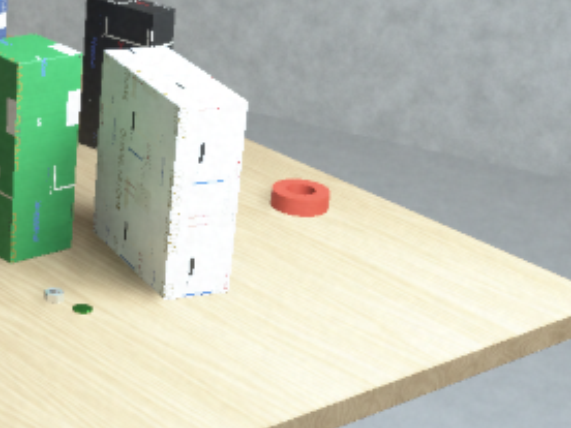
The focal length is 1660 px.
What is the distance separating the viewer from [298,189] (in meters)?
1.795

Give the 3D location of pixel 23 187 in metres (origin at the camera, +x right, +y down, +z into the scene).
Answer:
(-0.245, -0.026, 1.545)

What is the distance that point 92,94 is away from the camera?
186.6 centimetres

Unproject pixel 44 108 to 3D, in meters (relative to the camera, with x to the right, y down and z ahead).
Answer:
(-0.223, -0.098, 1.531)

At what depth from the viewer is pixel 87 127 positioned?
1.882 m

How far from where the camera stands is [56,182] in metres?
1.573

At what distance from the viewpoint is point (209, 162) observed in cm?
149.3

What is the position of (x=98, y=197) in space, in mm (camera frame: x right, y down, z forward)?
(-186, -17, 1640)

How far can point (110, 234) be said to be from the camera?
162.1 cm

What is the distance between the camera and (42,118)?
1.534 metres

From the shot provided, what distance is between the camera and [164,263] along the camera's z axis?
1516mm

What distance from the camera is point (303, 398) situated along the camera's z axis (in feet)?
4.514
